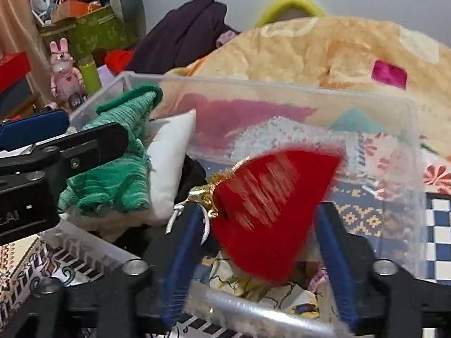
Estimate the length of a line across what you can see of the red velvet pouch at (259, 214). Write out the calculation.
Actual span: about 6.8 cm
Opposite edges: (237, 266), (288, 149)
Span in pixels = sqrt((288 - 237)^2 + (266 - 149)^2) = 128 px
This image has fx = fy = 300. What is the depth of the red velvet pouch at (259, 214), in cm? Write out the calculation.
Depth = focal length * actual span / span in pixels = 300 * 6.8 / 128 = 15.9 cm
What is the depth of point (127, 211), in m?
0.153
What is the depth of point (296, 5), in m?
1.367
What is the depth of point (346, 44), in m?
0.663
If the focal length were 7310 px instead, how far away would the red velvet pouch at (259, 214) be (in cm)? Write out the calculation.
Depth = focal length * actual span / span in pixels = 7310 * 6.8 / 128 = 388.3 cm
